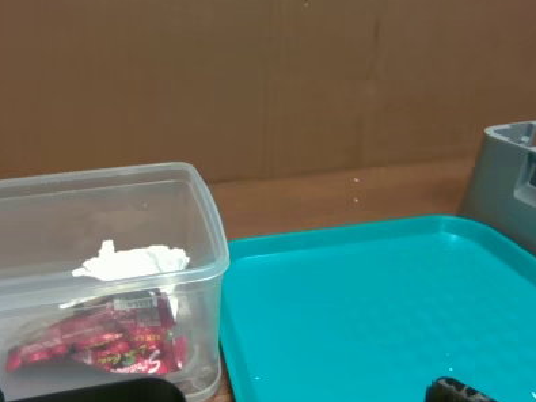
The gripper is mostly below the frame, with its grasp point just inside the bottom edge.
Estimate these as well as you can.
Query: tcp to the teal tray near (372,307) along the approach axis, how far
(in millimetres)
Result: 242 mm.
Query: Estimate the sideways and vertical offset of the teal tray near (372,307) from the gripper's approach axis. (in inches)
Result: Right by 5.3 in / down by 5.8 in.
